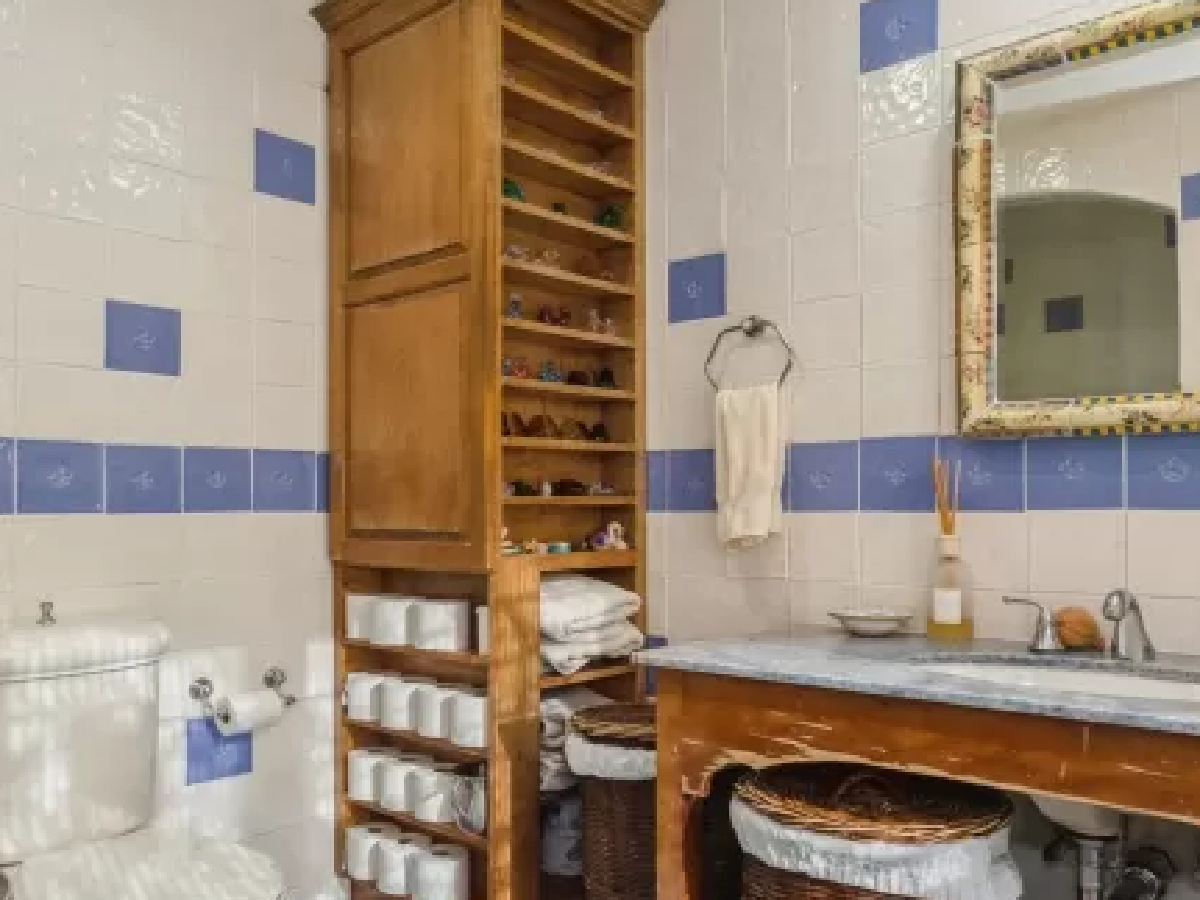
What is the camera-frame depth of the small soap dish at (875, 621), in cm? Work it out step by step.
Edge pixels: (829, 615), (911, 618)
True size across the view ≈ 15.1 cm
Size in the image = √((911 − 829)² + (618 − 615)²) = 82 px
Focal length ≈ 1040 px
Distance from the camera = focal length × true size ÷ size in the image = 1040 × 15.1 ÷ 82 = 191.5 cm
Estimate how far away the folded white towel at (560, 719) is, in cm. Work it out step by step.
Edge pixels: (542, 750), (603, 694)
True size across the view ≈ 17.8 cm
Size in the image = √((603 − 542)² + (750 − 694)²) = 83 px
Distance from the camera = focal length × true size ÷ size in the image = 1040 × 17.8 ÷ 83 = 223.0 cm
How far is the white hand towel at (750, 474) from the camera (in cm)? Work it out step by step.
Edge pixels: (748, 386), (752, 544)
True size across the view ≈ 32.6 cm
Size in the image = √((752 − 748)² + (544 − 386)²) = 158 px
Distance from the camera = focal length × true size ÷ size in the image = 1040 × 32.6 ÷ 158 = 214.6 cm
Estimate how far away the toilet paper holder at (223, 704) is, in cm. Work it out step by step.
Edge pixels: (189, 694), (289, 679)
True size across the view ≈ 22.4 cm
Size in the image = √((289 − 189)² + (694 − 679)²) = 101 px
Distance from the camera = focal length × true size ÷ size in the image = 1040 × 22.4 ÷ 101 = 230.7 cm
